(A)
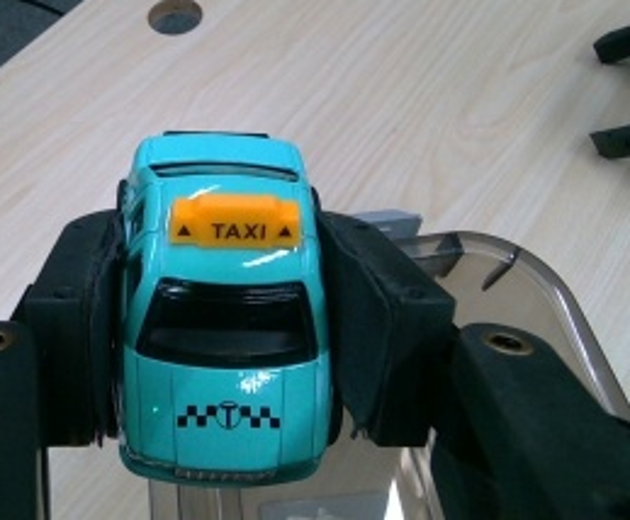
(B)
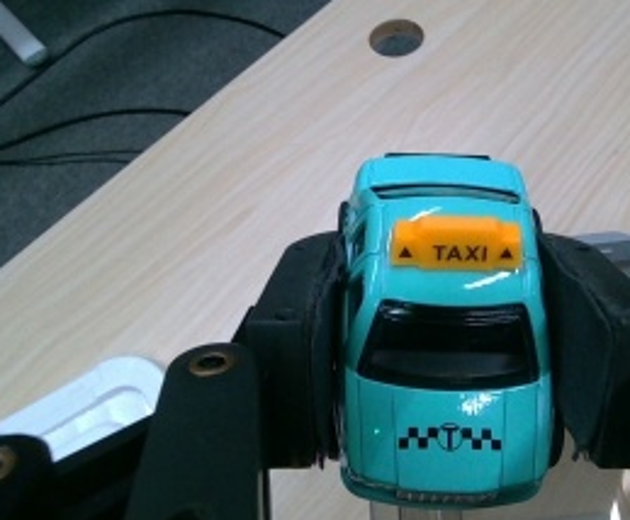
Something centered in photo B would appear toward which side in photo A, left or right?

Left.

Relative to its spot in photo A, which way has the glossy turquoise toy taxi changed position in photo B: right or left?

Right.

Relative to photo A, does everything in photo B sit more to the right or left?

Right.

